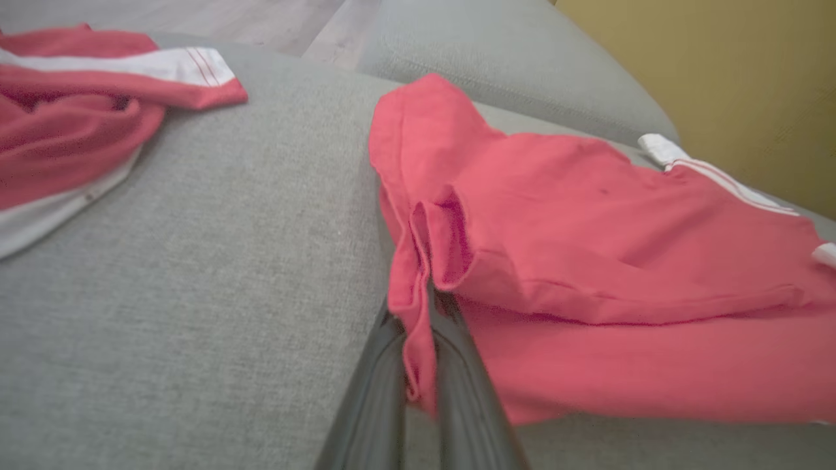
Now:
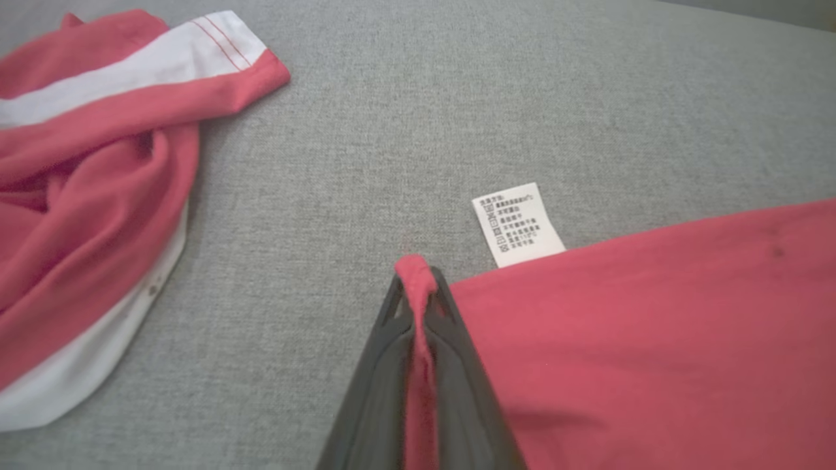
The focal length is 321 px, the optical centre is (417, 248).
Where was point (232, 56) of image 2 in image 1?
[207, 76]
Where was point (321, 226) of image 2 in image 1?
[241, 183]
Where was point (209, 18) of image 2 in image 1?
[198, 50]
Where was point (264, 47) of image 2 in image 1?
[233, 76]
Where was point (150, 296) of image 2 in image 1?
[85, 200]
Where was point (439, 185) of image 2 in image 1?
[339, 176]
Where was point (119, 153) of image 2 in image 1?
[99, 100]
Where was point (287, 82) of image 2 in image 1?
[244, 101]
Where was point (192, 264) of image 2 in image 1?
[127, 189]
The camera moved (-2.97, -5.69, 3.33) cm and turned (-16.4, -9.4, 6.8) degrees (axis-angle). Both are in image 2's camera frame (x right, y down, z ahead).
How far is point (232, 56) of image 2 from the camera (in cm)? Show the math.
Same point in image 1: (207, 76)
Lens distortion: small
Without the rotation = (207, 76) rotated by (16.4, 9.4, -6.8) degrees = (217, -11)
Shift in y = -11 - 56 = -67 px
Pixels from centre = -11 - 248 = -259 px
Depth = (focal length × move down - pixels from centre × move ahead) / shift = (321 × (-5.69) - (-259) × 3.33) / (-67) = (-1826.49 - (-862.47)) / (-67) = -964.02 / (-67) = 14.4 cm
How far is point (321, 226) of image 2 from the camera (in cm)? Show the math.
Same point in image 1: (241, 183)
Lens distortion: small
Without the rotation = (241, 183) rotated by (16.4, 9.4, -6.8) degrees = (280, 108)
Shift in y = 108 - 226 = -118 px
Pixels from centre = 108 - 248 = -140 px
Depth = (focal length × move down - pixels from centre × move ahead) / shift = (321 × (-5.69) - (-140) × 3.33) / (-118) = (-1826.49 - (-466.2)) / (-118) = -1360.29 / (-118) = 11.5 cm
